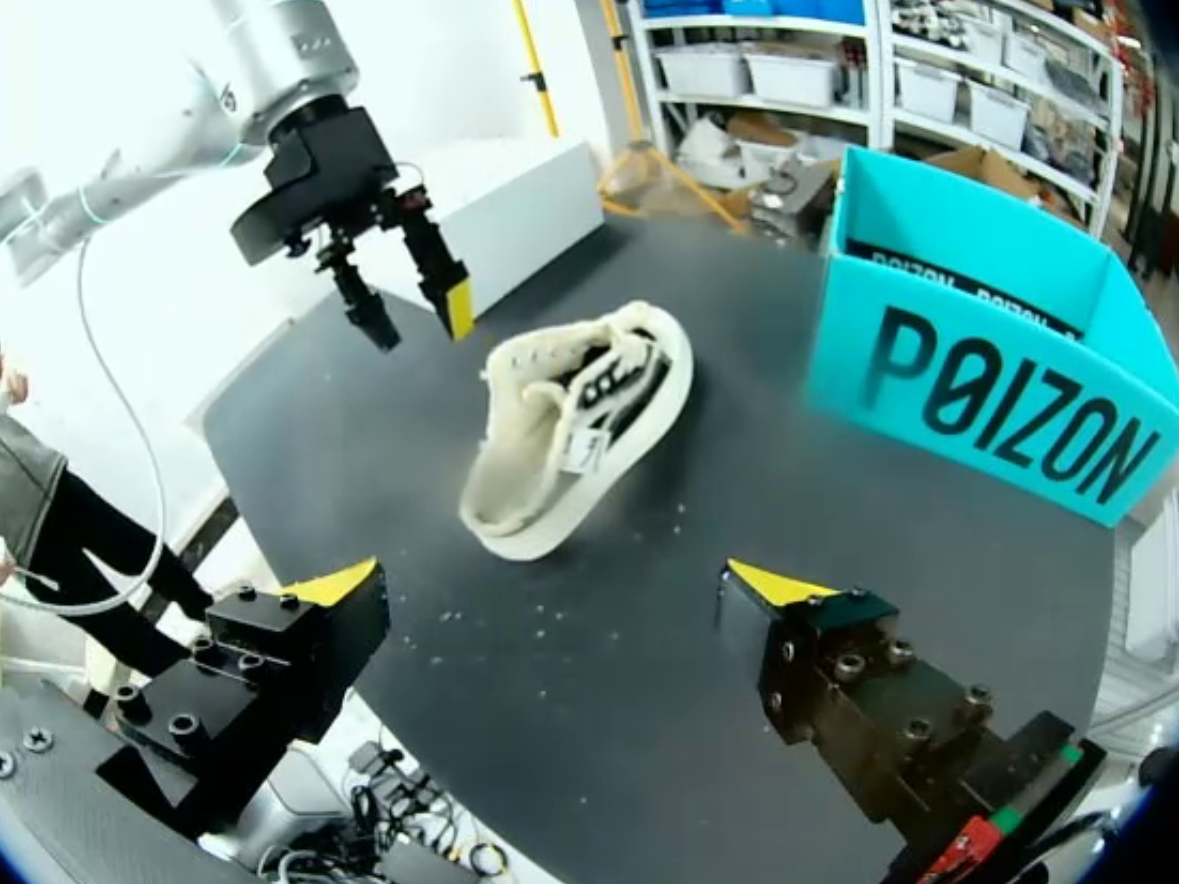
**More than 10 inches wide: is that true of the cream shoe at pixel x=572, y=429?**
Nope

**Which is nearest the camera out of the cream shoe at pixel x=572, y=429 and the desk at pixel x=662, y=641?**
The desk

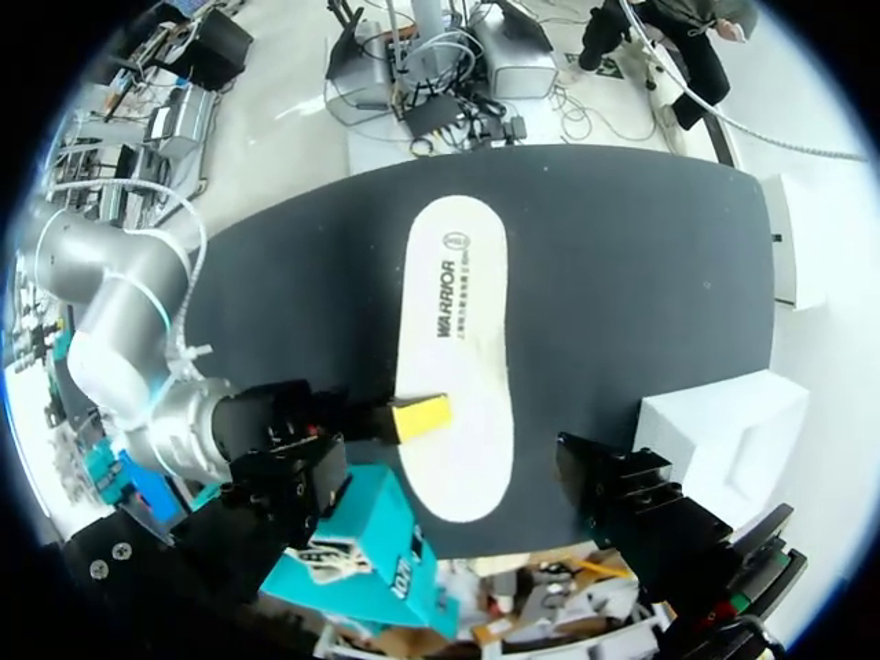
**More than 1.2 inches wide: is that true of the insole at pixel x=457, y=345?**
Yep

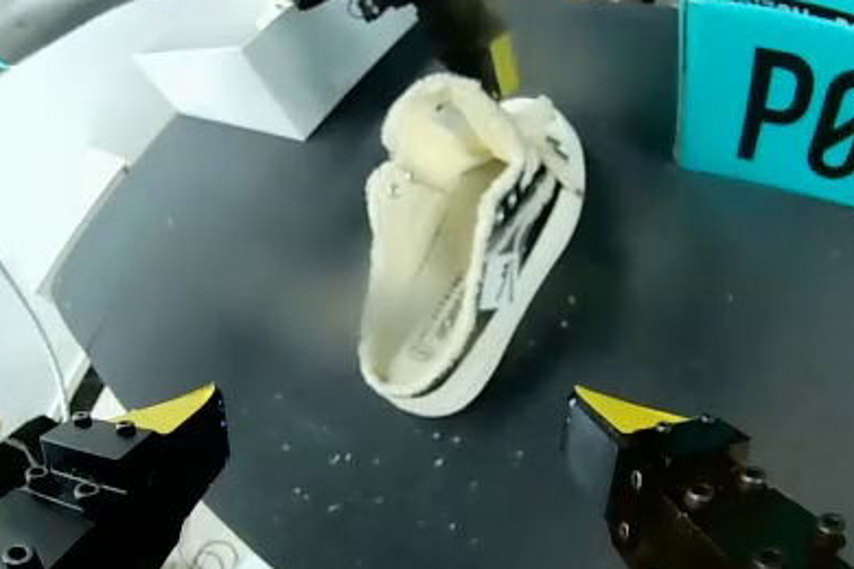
**More than 7 inches wide: is that true of the shoe at pixel x=460, y=230?**
Nope

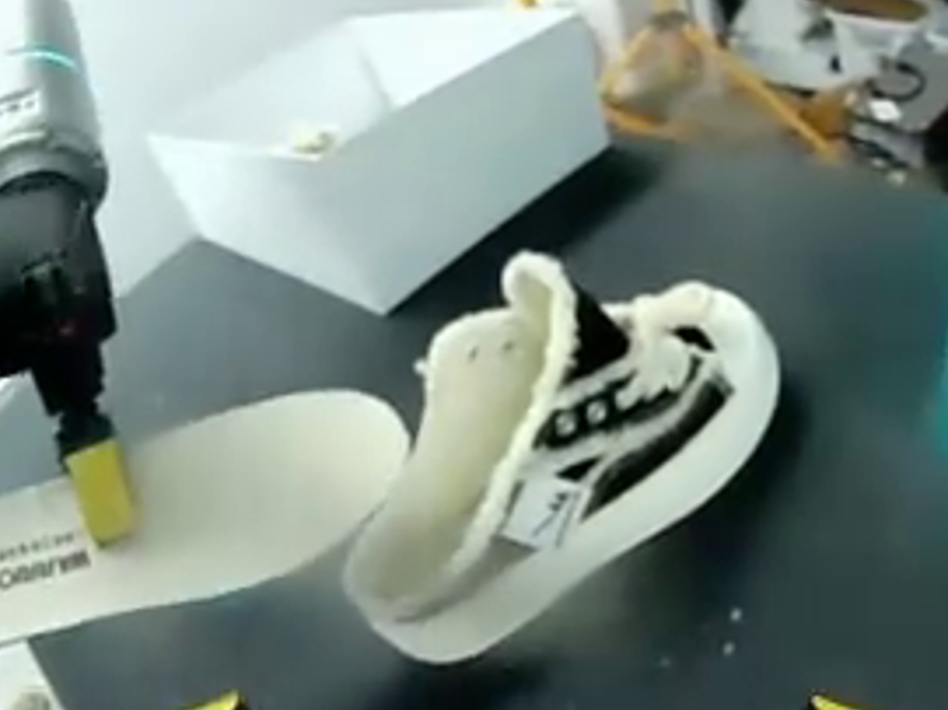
**More than 10 inches wide: is that true of the sneaker at pixel x=575, y=449?**
Nope

